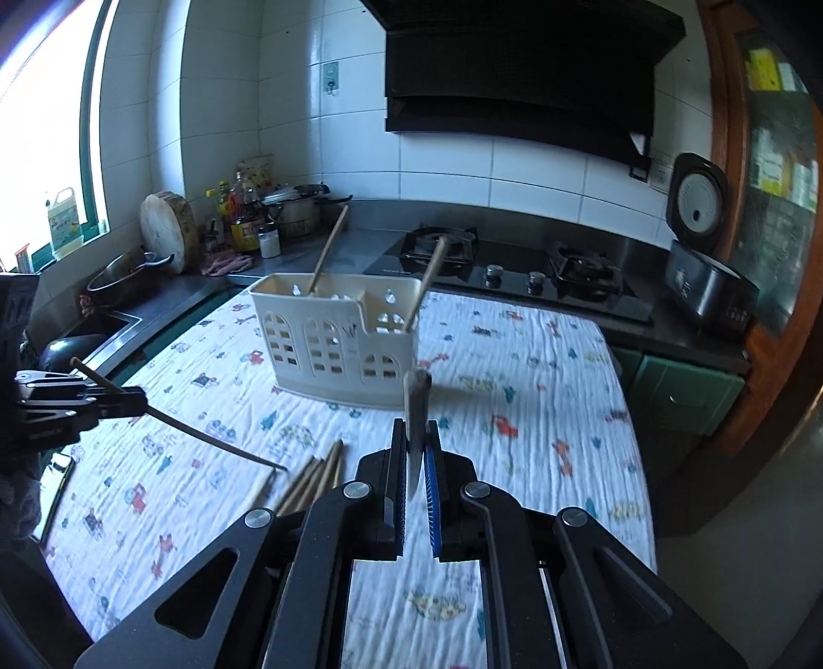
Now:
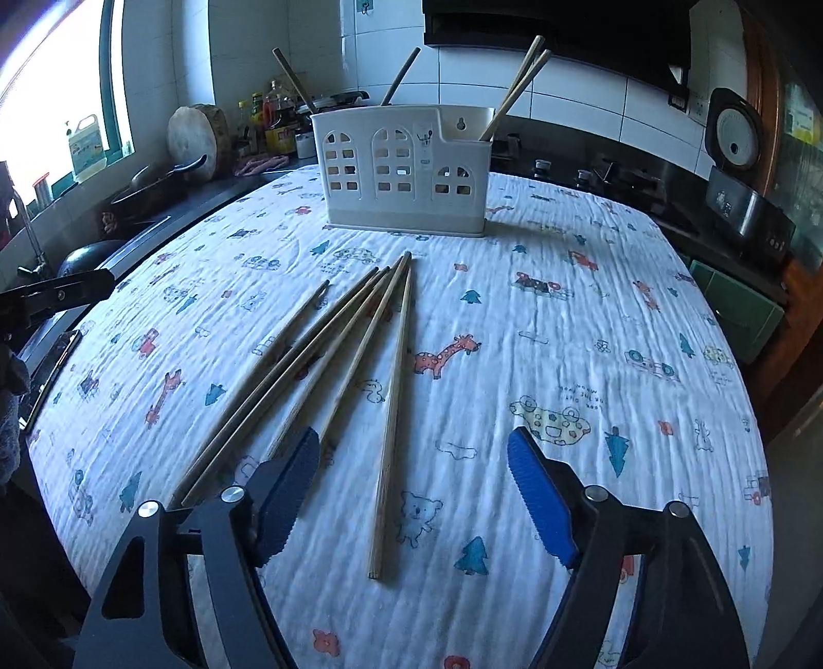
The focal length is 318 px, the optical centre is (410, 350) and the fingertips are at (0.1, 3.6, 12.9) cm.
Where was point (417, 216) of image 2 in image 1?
[350, 393]
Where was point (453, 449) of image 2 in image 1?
[361, 621]
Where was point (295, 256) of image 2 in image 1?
[248, 428]
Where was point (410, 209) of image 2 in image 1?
[344, 386]
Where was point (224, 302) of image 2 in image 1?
[194, 473]
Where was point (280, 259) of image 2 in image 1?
[236, 429]
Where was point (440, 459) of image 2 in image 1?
[353, 627]
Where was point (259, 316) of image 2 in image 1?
[224, 496]
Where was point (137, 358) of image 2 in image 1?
[131, 512]
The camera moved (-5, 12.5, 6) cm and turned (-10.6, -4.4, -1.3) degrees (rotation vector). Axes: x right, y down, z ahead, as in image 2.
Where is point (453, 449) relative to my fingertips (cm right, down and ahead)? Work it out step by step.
In image 1: (361, 621)
Lens distortion: too large to triangulate
Depth by eye ≈ 16.0 cm
Right of the camera ≈ 2.3 cm
Down from the camera ≈ 5.2 cm
From the fingertips = (right, down, depth) - fingertips = (2.3, 5.2, 16.0) - (0.1, 3.6, 12.9) = (2.2, 1.6, 3.1) cm
Between the fingers? no
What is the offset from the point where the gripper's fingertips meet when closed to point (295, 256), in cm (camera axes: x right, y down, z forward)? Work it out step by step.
In image 1: (248, 428)
Lens distortion: too large to triangulate
Depth by eye ≈ 31.4 cm
Right of the camera ≈ -12.3 cm
Down from the camera ≈ -10.1 cm
From the fingertips = (right, down, depth) - fingertips = (-12.3, -10.1, 31.4) - (0.1, 3.6, 12.9) = (-12.4, -13.7, 18.5) cm
Between the fingers? no
